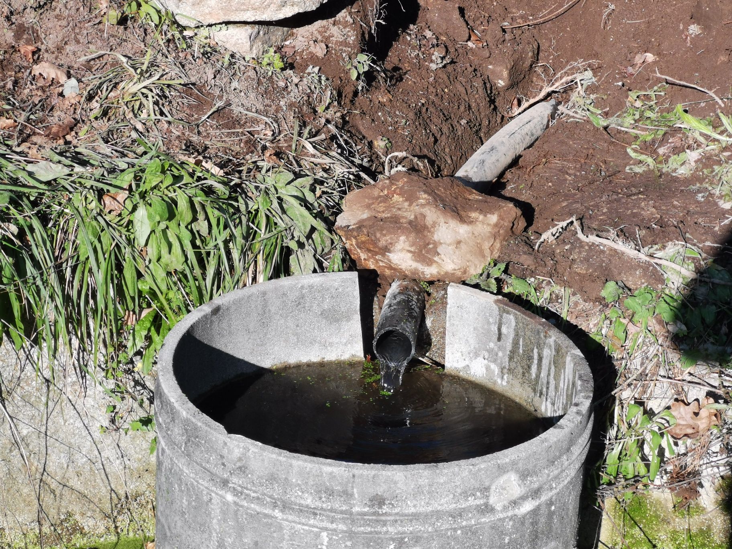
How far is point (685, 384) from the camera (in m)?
2.715
